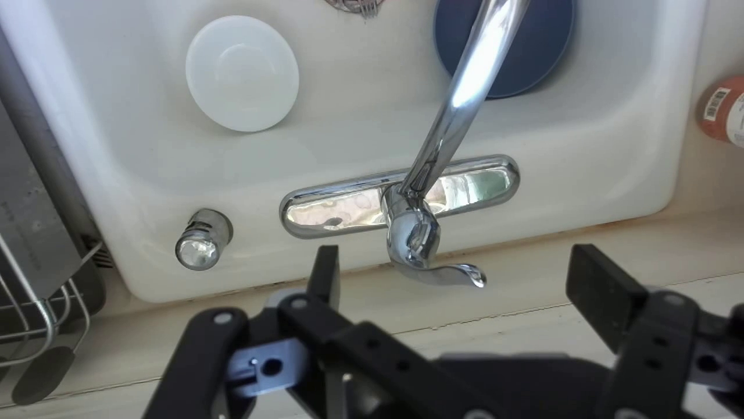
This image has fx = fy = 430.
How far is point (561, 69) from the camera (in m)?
0.529
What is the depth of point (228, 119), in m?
0.545
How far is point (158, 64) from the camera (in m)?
0.512
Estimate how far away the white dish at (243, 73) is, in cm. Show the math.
Actual span: about 13.7 cm
Edges: (203, 112), (280, 35)
Span in pixels = sqrt((280 - 203)^2 + (112 - 35)^2) = 109 px
Distance = focal length * actual span / span in pixels = 430 * 13.7 / 109 = 54.0 cm
